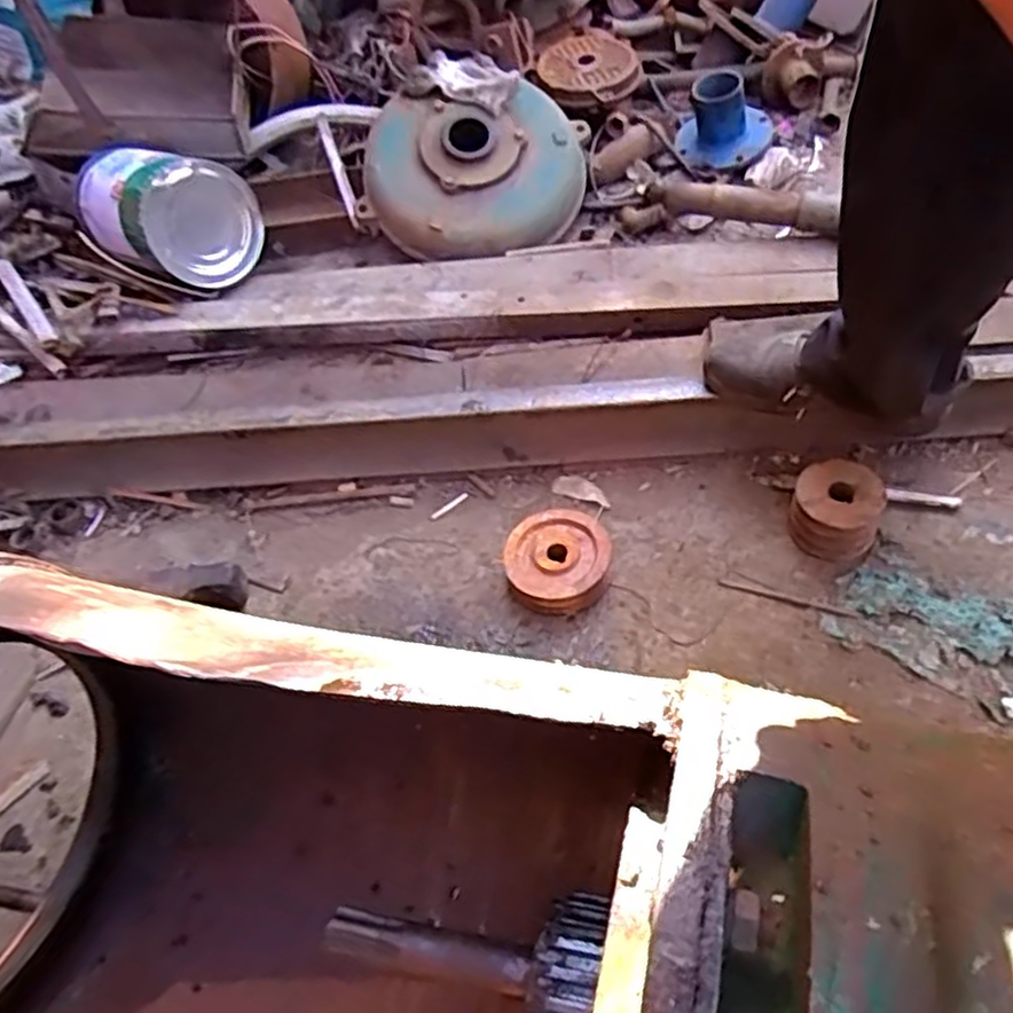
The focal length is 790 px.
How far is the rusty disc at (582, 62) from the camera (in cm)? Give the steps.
Edges: (534, 67), (641, 67)
Physical size ≈ 17.9 cm
Size in pixels = 641 − 534 = 107 px
Distance from the camera = focal length × physical size / size in pixels = 790 × 17.9 / 107 = 132.2 cm
